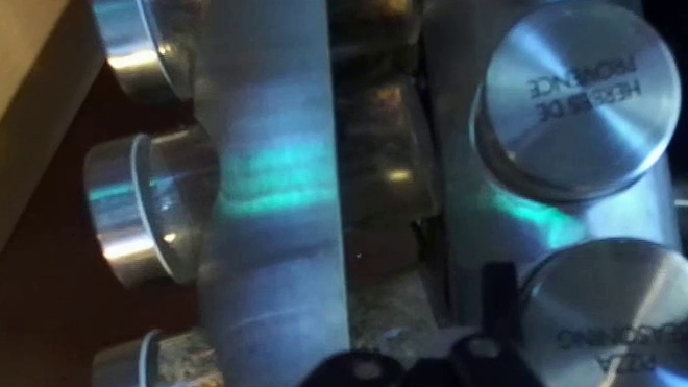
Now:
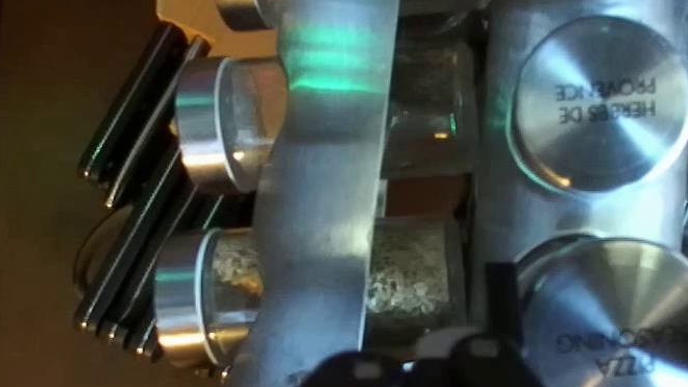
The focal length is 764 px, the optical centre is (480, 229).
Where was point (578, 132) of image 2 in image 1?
moved
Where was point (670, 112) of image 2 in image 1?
moved
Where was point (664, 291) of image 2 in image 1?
moved
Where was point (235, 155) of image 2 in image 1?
moved
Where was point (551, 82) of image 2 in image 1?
moved
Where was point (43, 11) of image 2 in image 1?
out of view
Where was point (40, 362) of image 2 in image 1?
out of view
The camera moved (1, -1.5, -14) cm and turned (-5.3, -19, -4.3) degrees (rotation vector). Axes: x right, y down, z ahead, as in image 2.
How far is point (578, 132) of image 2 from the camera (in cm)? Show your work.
Same point in image 1: it moved, so can't triangulate
Depth: about 17.9 cm
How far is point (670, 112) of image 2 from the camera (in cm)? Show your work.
Same point in image 1: it moved, so can't triangulate
Depth: about 17.5 cm
